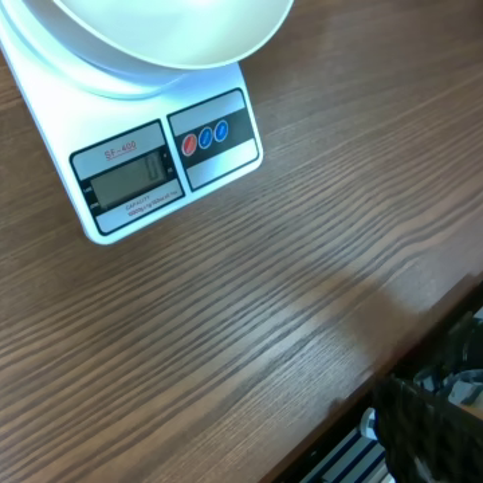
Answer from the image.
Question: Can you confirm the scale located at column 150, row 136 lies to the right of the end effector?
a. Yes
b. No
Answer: b.

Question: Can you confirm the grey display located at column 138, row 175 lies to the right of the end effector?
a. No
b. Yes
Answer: a.

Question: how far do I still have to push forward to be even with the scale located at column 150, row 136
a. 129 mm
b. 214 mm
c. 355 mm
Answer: b.

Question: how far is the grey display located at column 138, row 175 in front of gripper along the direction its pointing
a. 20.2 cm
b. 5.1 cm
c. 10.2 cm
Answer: a.

